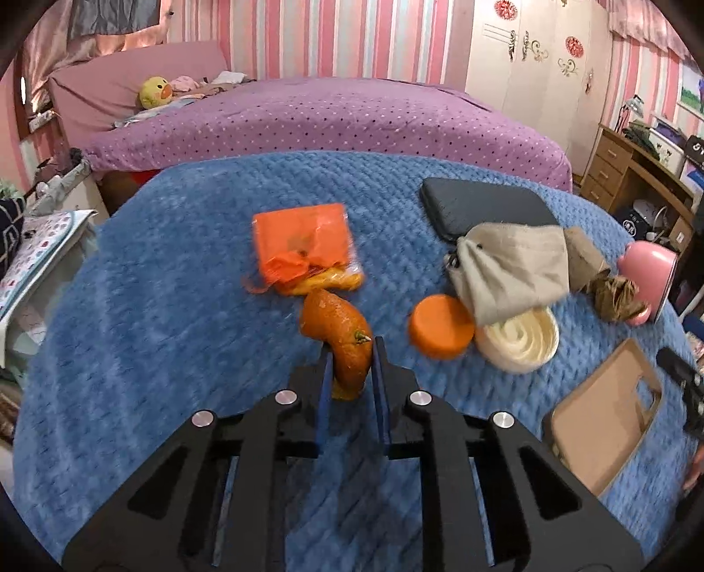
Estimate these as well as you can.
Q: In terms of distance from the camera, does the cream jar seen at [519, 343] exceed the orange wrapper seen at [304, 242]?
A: nope
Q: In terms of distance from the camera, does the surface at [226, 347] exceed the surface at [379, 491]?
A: yep
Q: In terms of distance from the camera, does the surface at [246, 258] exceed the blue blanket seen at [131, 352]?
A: yep
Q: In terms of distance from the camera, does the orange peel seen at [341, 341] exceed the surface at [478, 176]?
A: nope
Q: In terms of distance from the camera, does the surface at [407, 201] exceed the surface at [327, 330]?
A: yep
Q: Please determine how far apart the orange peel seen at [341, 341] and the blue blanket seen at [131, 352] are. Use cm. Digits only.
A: 13.3
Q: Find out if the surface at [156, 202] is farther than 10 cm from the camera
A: yep
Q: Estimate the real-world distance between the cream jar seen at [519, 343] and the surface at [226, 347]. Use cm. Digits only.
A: 16.7
